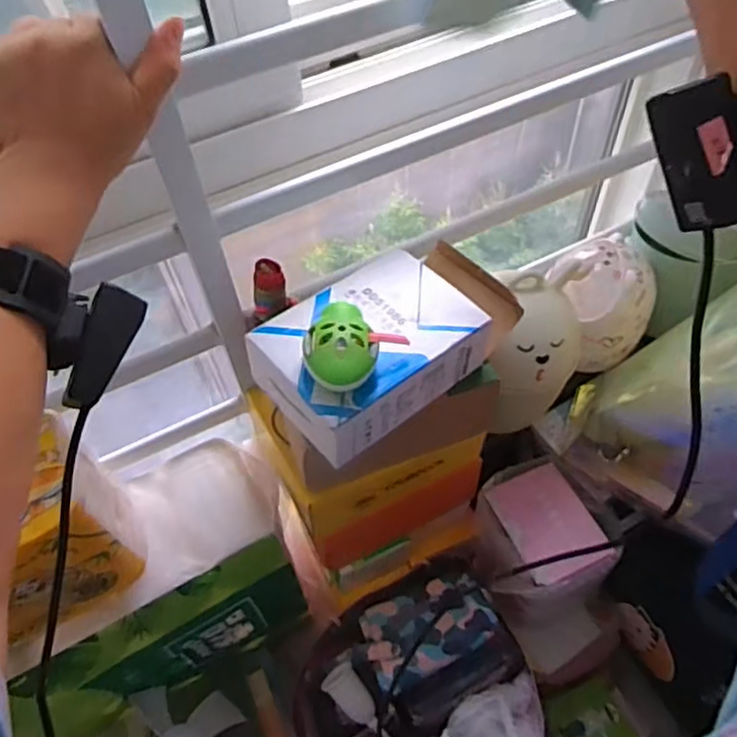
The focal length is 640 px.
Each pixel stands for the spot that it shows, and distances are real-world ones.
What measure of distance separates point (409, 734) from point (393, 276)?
18.79 inches

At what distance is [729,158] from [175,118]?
318 millimetres

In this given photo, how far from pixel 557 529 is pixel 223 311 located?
416 millimetres

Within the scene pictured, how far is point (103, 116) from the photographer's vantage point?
352mm

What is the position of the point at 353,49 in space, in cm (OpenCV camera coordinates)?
(-1.4, -29.1, 58.0)

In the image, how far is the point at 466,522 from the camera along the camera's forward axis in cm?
76.0

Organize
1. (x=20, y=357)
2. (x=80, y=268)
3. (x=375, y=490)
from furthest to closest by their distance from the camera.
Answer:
(x=375, y=490), (x=80, y=268), (x=20, y=357)

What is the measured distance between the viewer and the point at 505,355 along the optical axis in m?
0.603

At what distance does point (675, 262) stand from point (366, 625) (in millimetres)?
518

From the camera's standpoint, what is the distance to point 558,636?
730 millimetres

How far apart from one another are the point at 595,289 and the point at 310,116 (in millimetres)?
348

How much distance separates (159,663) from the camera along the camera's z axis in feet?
2.162

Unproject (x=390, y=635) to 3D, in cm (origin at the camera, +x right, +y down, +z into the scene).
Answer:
(2.4, 28.6, 68.0)

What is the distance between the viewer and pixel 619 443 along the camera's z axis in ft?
2.129

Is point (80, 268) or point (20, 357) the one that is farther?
point (80, 268)

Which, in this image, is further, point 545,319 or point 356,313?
point 545,319

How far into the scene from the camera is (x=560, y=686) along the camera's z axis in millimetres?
754

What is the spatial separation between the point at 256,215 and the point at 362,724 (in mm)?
511

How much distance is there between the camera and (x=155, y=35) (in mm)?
355

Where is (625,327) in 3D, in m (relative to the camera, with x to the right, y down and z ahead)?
(0.284, -0.046, 0.703)

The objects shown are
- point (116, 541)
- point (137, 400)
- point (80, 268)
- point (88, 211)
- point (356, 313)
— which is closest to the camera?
point (88, 211)

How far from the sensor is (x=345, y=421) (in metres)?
0.445

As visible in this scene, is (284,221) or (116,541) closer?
(116,541)
